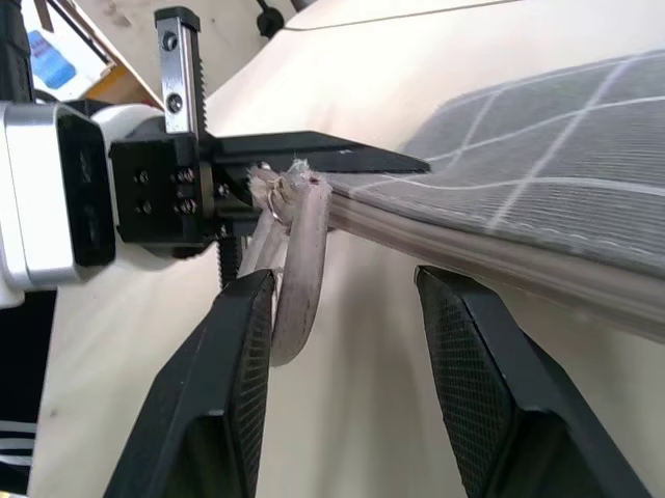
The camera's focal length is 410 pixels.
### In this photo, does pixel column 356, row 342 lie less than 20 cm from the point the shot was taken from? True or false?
true

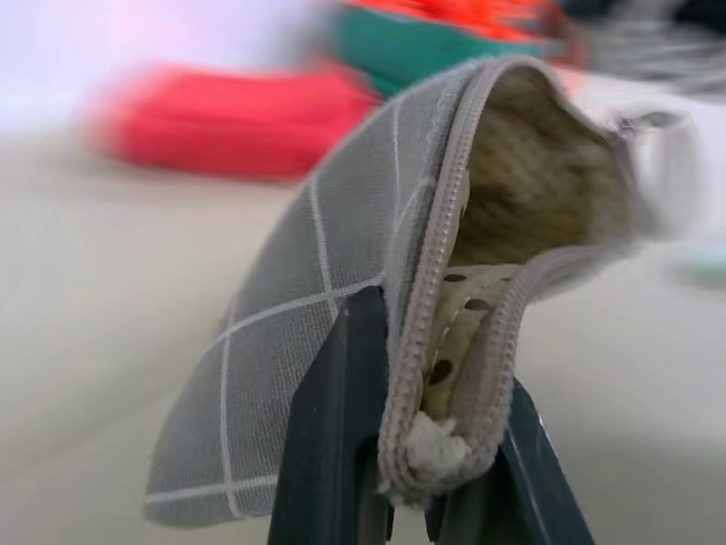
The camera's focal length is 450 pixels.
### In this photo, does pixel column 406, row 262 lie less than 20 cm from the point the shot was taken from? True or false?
true

